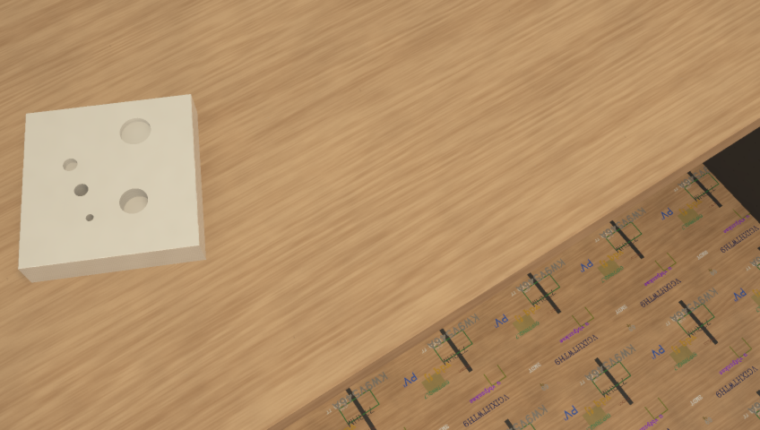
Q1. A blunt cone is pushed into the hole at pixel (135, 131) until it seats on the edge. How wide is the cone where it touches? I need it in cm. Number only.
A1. 2.4

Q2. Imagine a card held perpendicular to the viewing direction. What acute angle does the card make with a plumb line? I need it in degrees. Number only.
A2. 63

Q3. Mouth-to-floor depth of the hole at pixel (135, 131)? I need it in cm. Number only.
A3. 0.6

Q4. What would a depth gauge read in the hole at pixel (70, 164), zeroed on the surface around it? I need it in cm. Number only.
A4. 0.6

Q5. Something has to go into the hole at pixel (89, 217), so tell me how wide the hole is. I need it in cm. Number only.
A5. 0.6

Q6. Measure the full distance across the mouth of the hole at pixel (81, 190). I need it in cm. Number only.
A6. 1.1

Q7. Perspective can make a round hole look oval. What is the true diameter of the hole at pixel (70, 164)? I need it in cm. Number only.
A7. 1.1

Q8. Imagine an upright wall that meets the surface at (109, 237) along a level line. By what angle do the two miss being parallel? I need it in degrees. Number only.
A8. 90

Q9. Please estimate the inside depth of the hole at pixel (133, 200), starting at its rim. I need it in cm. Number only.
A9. 1.3

